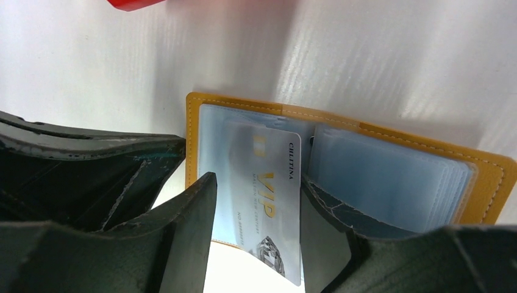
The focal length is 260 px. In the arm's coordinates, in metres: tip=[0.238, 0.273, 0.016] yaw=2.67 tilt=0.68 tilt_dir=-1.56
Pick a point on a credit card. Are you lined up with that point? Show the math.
Credit card: pixel (264, 155)
Going straight down, the gripper lands at: (254, 177)
Offset right in the picture ≈ 0.008 m
Offset up in the picture ≈ 0.015 m
Picture right, in the arm's axes = (cos(yaw), sin(yaw)) = (cos(2.67), sin(2.67)) = (-0.891, 0.454)
Picture up, in the arm's axes = (-sin(yaw), cos(yaw)) = (-0.454, -0.891)
Move = offset right × picture right + offset up × picture up = 0.008 × (-0.891, 0.454) + 0.015 × (-0.454, -0.891) = (-0.014, -0.010) m
Target = tip + move = (0.238, 0.273) + (-0.014, -0.010) = (0.224, 0.263) m
Length of the move = √((-0.014)² + (-0.010)²) = 0.017 m
Lined up (within 0.02 m)? 0.017 < 0.02, so yes
